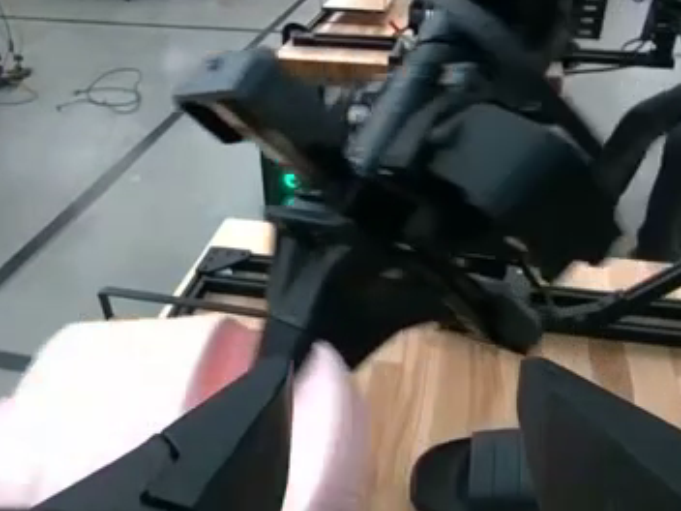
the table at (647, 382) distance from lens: 0.713 m
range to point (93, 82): 4.124 m
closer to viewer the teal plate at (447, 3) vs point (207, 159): teal plate not visible
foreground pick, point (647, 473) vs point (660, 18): point (647, 473)
